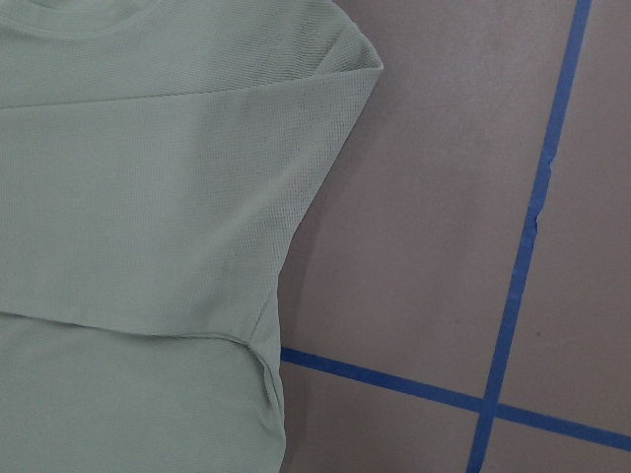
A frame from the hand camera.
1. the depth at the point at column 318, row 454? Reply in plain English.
The range from the camera to the point at column 318, row 454 is 31.6cm.
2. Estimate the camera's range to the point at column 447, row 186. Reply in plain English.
In this image, the depth of the point at column 447, row 186 is roughly 32.1cm.
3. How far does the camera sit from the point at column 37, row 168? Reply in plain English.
The point at column 37, row 168 sits 33.5cm from the camera.
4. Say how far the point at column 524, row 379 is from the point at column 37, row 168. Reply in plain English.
The straight-line distance between the point at column 524, row 379 and the point at column 37, row 168 is 37.7cm.
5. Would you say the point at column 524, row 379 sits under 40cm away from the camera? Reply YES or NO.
YES.
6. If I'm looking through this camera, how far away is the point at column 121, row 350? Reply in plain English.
In camera coordinates, the point at column 121, row 350 has a depth of 32.2cm.
